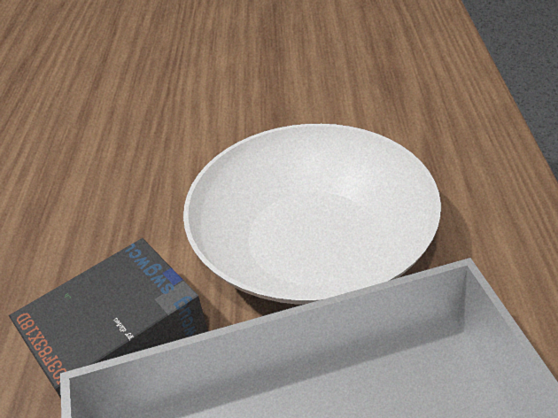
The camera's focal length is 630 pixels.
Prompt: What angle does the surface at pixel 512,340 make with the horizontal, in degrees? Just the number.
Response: 89

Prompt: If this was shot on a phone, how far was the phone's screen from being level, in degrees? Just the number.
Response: 47

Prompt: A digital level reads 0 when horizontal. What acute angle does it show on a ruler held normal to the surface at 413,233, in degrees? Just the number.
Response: 49

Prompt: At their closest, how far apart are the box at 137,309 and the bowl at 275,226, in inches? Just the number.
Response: 0.7

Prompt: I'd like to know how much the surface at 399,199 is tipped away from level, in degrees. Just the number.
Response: 38

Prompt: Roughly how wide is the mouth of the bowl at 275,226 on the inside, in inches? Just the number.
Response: 6.8

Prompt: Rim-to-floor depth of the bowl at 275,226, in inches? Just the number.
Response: 1.4

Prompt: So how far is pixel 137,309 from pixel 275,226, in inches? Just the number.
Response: 5.2

